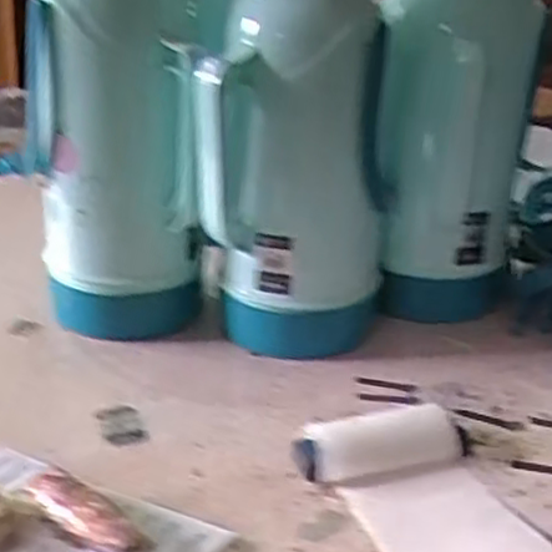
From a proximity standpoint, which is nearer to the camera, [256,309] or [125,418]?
[125,418]

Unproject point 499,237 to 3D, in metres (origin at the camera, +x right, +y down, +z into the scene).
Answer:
(0.221, -0.038, 0.846)

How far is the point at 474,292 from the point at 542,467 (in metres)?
0.242

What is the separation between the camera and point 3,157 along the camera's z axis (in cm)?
215.0

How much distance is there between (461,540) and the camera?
0.565 m

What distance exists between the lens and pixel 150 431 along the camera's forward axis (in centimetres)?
68.7

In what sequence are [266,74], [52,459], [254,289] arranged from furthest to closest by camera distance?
1. [254,289]
2. [266,74]
3. [52,459]

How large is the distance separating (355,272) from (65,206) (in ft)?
0.950

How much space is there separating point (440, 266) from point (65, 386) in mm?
379

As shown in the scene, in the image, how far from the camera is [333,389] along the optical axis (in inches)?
29.55

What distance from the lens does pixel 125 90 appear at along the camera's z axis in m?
0.758

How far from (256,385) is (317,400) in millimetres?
58

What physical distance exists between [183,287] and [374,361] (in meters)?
0.195

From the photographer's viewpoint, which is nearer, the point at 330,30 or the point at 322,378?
the point at 330,30

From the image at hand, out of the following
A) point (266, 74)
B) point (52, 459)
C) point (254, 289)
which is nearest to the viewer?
point (52, 459)

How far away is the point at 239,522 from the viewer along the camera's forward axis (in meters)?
0.579

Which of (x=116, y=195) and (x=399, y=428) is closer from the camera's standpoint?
(x=399, y=428)

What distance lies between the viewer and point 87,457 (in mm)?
649

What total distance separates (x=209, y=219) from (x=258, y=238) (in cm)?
5.0

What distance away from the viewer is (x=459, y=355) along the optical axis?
32.02 inches

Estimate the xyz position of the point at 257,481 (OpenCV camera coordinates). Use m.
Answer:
(-0.014, 0.151, 0.631)

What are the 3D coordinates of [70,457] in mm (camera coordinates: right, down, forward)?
(-154, 137, 646)

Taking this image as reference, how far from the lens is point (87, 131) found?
0.767 m
